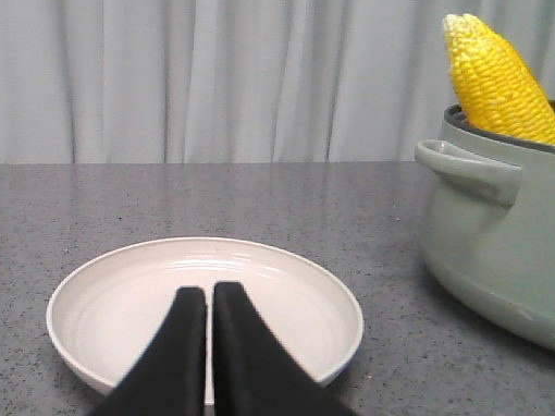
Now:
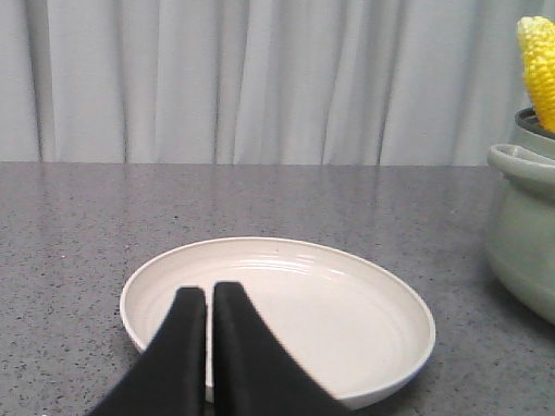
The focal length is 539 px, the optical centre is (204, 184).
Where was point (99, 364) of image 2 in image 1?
[25, 374]
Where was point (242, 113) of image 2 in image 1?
[190, 112]
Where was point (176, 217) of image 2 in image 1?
[121, 218]
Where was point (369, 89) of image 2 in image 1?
[316, 87]
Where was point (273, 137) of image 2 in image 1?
[223, 135]
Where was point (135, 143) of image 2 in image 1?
[83, 143]
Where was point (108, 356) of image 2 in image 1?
[35, 365]
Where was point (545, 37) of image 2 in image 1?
[468, 34]
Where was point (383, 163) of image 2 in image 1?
[331, 160]
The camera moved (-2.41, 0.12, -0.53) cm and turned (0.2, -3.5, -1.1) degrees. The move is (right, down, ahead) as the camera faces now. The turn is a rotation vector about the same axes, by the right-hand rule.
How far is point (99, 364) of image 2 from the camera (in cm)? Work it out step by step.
Same point in image 1: (25, 374)
Lens distortion: small
Corrected for the turn = (25, 374) rotated by (-0.2, 3.5, 1.1) degrees = (57, 370)
Parallax in x = 57 − 99 = -42 px
Pixels from centre = 57 − 204 = -147 px
Depth = (focal length × move right − pixels from centre × move ahead) / parallax = (539 × (-2.41) − (-147) × (-0.53)) / (-42) = (-1298.99 − 77.91) / (-42) = -1376.9 / (-42) = 32.8 cm
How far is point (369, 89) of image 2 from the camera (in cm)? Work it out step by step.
Same point in image 1: (316, 87)
Lens distortion: small
Corrected for the turn = (316, 87) rotated by (-0.2, 3.5, 1.1) degrees = (353, 90)
Parallax in x = 353 − 369 = -16 px
Pixels from centre = 353 − 204 = 149 px
Depth = (focal length × move right − pixels from centre × move ahead) / parallax = (539 × (-2.41) − 149 × (-0.53)) / (-16) = (-1298.99 − (-78.97)) / (-16) = -1220.02 / (-16) = 76.3 cm
